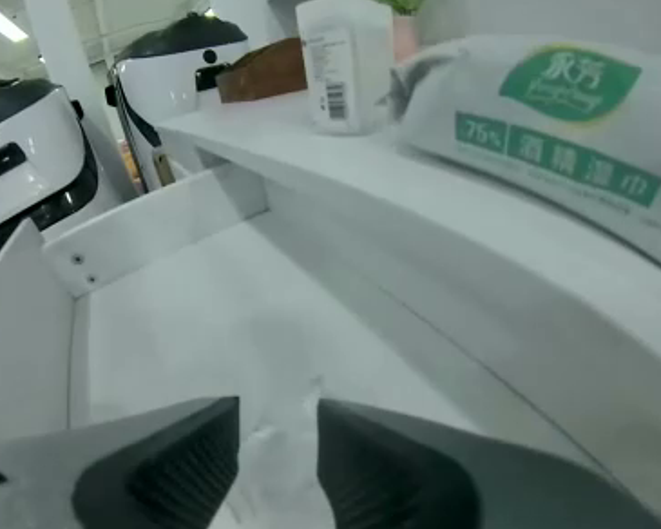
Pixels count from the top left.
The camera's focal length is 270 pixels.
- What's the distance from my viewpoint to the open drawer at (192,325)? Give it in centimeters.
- Maybe 21.7 cm.
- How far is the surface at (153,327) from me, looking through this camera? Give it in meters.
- It's about 0.215 m away.
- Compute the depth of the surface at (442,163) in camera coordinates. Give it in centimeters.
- That's 11.6 cm.
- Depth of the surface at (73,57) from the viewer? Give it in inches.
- Around 30.6 in.
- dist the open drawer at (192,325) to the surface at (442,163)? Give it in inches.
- Around 8.7 in.
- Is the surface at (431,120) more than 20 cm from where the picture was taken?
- no
